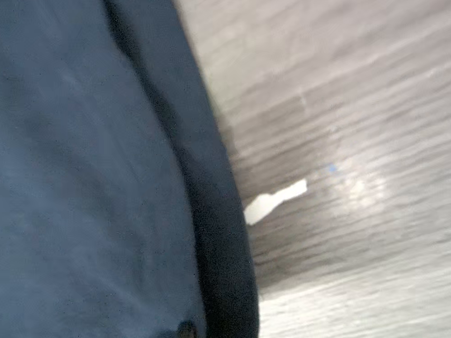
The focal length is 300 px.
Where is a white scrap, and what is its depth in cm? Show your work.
Pixel: (277, 198)
Endpoints: (244, 217), (305, 179)
Span in the image = √((305 - 244)² + (217 - 179)²) = 72 px
True span ≈ 2.3 cm
Distance = focal length × true span / span in the image = 300 × 2.3 / 72 = 9.6 cm
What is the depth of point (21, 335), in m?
0.121
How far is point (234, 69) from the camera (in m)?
0.089
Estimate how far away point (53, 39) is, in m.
0.085
